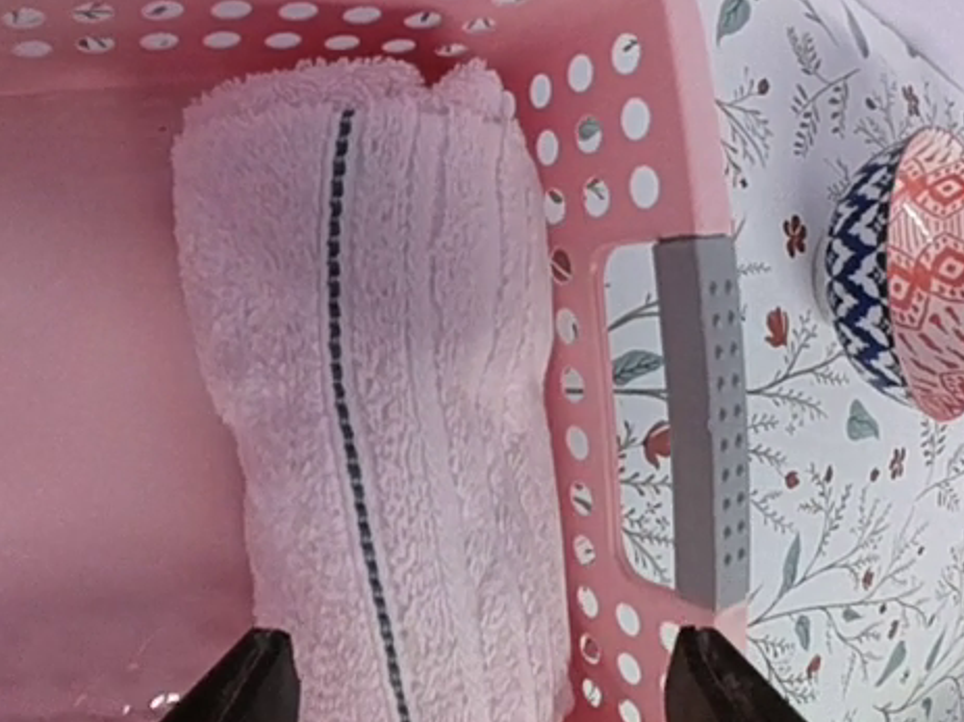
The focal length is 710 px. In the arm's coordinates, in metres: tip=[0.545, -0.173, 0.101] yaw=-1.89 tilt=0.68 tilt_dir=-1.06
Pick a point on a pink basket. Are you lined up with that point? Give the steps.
Pink basket: at (26, 23)
Spot straight below the gripper: (394, 590)
Gap right in the picture ≈ -0.072 m
Gap up in the picture ≈ 0.111 m
Picture right, in the arm's axes = (cos(yaw), sin(yaw)) = (cos(-1.89), sin(-1.89)) = (-0.314, -0.949)
Picture up, in the arm's axes = (-sin(yaw), cos(yaw)) = (0.949, -0.314)
Move = gap right × picture right + gap up × picture up = -0.072 × (-0.314, -0.949) + 0.111 × (0.949, -0.314) = (0.128, 0.033) m
New position = tip + move = (0.545, -0.173) + (0.128, 0.033) = (0.673, -0.140) m
Length of the move = √(0.128² + 0.033²) = 0.132 m
Lined up (within 0.02 m)? 0.132 ≥ 0.02, so no
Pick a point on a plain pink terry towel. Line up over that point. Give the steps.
Plain pink terry towel: at (365, 238)
Spot straight below the gripper: (394, 590)
Gap right in the picture ≈ -0.004 m
Gap up in the picture ≈ 0.065 m
Picture right, in the arm's axes = (cos(yaw), sin(yaw)) = (cos(-1.89), sin(-1.89)) = (-0.314, -0.949)
Picture up, in the arm's axes = (-sin(yaw), cos(yaw)) = (0.949, -0.314)
Move = gap right × picture right + gap up × picture up = -0.004 × (-0.314, -0.949) + 0.065 × (0.949, -0.314) = (0.063, -0.017) m
New position = tip + move = (0.545, -0.173) + (0.063, -0.017) = (0.608, -0.190) m
Length of the move = √(0.063² + (-0.017)²) = 0.065 m
Lined up to begin with (within 0.02 m)? 0.065 ≥ 0.02, so no
